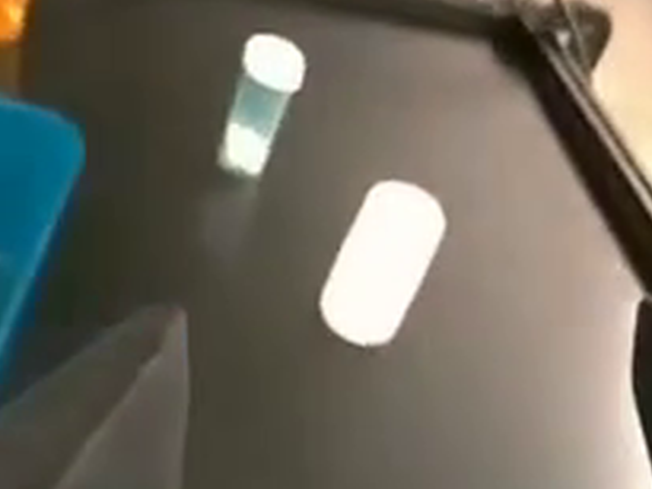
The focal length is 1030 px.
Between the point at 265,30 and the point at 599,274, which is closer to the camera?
the point at 599,274

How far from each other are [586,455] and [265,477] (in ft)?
0.454

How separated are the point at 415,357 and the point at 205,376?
0.092m

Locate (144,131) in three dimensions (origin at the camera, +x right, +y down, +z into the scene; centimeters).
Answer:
(-8.6, -5.4, 48.9)

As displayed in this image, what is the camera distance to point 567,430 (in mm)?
427

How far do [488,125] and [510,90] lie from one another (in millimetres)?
56

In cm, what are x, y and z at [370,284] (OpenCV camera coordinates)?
(1.8, 1.5, 41.3)

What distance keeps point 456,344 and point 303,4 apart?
0.281 m

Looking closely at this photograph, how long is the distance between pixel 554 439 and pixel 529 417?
0.044 ft

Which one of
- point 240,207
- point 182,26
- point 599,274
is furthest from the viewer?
point 182,26

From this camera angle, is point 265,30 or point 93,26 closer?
point 93,26

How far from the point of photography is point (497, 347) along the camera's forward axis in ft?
1.486

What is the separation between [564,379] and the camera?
450 millimetres

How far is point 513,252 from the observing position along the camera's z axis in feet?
1.674

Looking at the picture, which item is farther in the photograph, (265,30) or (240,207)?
(265,30)

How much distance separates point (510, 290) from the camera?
48.5cm

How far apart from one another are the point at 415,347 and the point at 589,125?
239 millimetres

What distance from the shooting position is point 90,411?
8.0cm

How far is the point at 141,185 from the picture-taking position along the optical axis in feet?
1.502

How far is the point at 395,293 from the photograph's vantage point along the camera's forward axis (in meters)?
0.415

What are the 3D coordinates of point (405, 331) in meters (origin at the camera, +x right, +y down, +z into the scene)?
(0.034, 0.036, 0.441)

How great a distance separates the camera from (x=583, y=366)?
46.1cm

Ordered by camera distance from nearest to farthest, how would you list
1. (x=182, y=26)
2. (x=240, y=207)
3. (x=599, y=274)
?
(x=240, y=207) → (x=599, y=274) → (x=182, y=26)
